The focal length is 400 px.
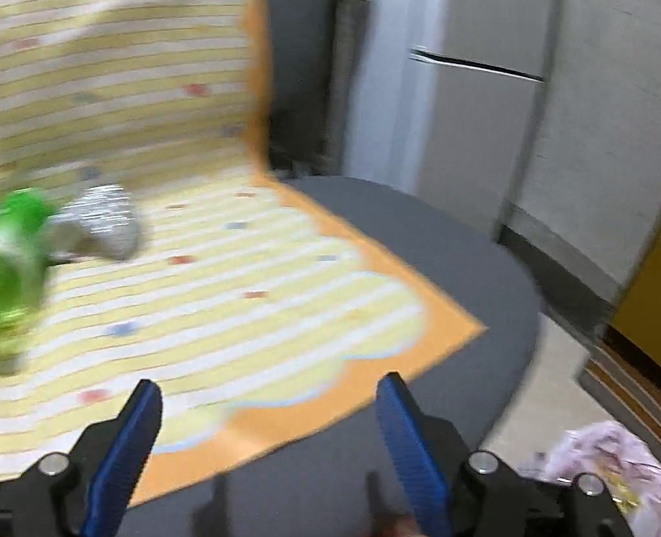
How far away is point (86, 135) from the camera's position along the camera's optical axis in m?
0.328

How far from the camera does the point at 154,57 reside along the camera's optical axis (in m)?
0.339

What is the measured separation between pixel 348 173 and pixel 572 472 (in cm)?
69.3

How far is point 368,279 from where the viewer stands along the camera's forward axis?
1.076ft

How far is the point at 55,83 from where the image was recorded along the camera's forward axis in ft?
0.920

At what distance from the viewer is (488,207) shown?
99.1 centimetres

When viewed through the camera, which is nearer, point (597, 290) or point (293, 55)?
point (293, 55)

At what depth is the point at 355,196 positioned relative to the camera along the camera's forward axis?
0.449m

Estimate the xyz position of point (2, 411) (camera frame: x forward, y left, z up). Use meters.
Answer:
(0.165, 0.190, -0.084)

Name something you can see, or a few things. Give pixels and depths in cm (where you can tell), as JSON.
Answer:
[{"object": "grey chair", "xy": [399, 472]}, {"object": "crumpled silver wrapper", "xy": [105, 226], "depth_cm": 29.3}, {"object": "pale plastic bag", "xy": [612, 472]}, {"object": "yellow striped cloth", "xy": [140, 110], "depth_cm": 35.4}, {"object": "crushed green plastic bottle", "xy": [1, 278], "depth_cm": 20.2}]

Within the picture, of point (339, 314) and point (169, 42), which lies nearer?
point (339, 314)

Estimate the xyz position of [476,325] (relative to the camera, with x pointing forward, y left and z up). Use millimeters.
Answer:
(295, -115, -42)

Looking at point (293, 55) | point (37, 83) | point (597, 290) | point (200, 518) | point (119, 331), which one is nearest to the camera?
point (200, 518)

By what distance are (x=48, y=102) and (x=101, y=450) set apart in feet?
1.184

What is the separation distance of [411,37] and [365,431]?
61.3cm

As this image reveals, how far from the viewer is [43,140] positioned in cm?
29.8

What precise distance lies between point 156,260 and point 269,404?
17.8cm

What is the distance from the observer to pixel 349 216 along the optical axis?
0.410m
